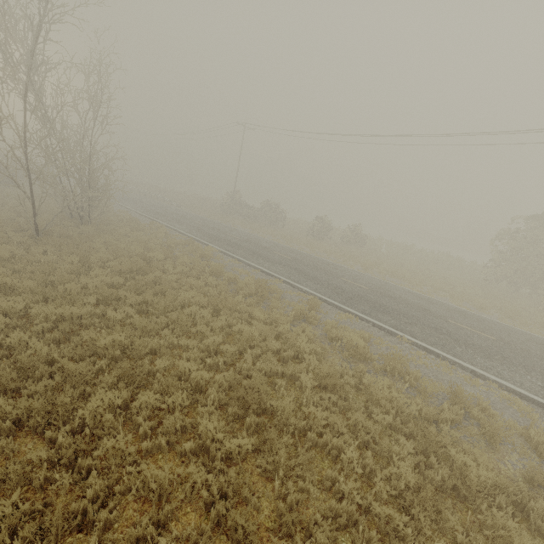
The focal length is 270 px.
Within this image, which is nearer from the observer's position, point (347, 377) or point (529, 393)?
point (347, 377)

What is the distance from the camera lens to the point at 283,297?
1252 centimetres

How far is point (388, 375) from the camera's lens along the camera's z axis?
7836 mm

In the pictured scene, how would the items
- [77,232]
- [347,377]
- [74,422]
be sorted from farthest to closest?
[77,232] → [347,377] → [74,422]

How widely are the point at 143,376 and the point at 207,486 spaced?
2736 mm

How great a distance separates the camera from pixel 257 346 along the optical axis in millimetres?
8352

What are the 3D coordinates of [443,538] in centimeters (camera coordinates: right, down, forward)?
(275, 427, 436)

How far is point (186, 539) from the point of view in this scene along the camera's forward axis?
3793 mm

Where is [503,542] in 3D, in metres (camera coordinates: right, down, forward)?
(3.55, 4.15, 4.17)

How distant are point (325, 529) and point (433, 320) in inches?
425

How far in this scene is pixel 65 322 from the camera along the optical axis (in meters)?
7.23

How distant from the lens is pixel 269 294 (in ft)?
41.4

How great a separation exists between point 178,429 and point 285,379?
2817 mm

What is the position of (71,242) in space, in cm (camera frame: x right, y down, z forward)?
(-1013, -148, 1377)

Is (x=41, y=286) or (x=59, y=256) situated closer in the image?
(x=41, y=286)

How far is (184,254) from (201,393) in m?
11.1

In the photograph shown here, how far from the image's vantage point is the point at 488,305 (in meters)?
16.8

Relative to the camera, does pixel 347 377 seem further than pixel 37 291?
No

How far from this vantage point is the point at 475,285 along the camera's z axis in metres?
20.5

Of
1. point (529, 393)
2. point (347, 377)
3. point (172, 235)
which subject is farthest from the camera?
point (172, 235)

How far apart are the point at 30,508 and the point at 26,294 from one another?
7.24 meters

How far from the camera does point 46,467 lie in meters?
4.34

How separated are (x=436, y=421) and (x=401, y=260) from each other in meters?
21.9
